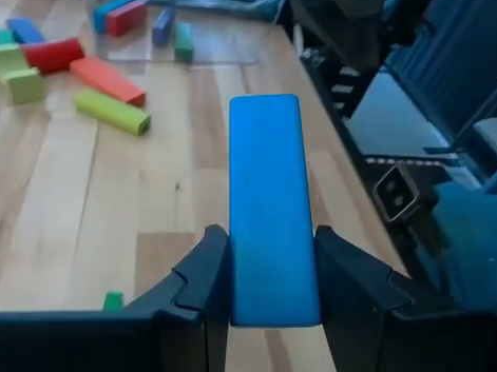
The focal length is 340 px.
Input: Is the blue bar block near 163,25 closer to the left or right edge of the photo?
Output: left
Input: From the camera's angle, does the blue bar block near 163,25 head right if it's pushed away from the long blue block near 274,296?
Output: no
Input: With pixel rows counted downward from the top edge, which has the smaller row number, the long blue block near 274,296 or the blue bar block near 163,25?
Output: the blue bar block
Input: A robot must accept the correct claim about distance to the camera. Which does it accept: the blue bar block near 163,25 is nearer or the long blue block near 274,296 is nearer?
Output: the long blue block is nearer
